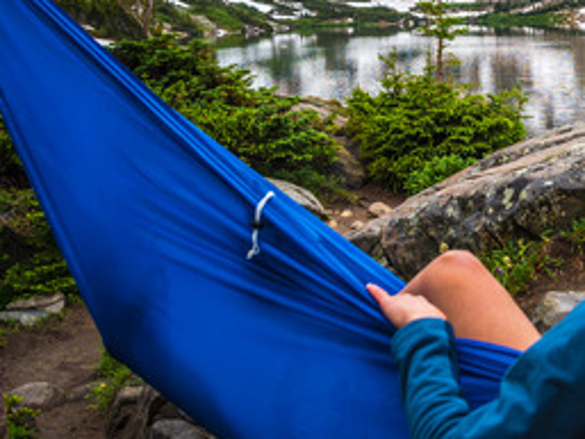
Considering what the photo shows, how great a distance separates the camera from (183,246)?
2358mm

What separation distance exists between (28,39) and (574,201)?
3788 millimetres

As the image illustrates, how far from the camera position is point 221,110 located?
1008 centimetres

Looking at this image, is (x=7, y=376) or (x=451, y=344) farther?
(x=7, y=376)

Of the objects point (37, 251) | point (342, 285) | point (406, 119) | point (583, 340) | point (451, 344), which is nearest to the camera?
point (583, 340)

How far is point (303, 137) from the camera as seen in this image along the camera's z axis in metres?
9.93

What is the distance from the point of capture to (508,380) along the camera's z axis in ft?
4.10

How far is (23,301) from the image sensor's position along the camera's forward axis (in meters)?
7.61

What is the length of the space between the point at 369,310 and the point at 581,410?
775 mm

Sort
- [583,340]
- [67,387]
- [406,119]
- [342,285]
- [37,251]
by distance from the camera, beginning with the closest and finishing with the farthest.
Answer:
[583,340] → [342,285] → [67,387] → [37,251] → [406,119]

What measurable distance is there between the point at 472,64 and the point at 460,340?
33.1 meters

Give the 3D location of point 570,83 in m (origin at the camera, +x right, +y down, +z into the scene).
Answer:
(10.02, -4.90, 25.17)

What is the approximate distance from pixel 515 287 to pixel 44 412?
10.6ft

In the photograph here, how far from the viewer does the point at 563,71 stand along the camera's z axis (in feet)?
94.9

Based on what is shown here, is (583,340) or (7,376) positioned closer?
(583,340)

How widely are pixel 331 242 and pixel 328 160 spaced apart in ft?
27.2

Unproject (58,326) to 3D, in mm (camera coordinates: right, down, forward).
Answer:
(-1869, 874, 7347)

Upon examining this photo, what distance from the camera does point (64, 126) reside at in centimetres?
254

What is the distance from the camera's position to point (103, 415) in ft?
18.2

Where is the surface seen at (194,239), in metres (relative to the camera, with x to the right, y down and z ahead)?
(-0.25, 0.05, 2.34)

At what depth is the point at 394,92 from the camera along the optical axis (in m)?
10.7

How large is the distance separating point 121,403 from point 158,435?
78 centimetres

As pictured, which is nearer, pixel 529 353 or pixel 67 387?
pixel 529 353
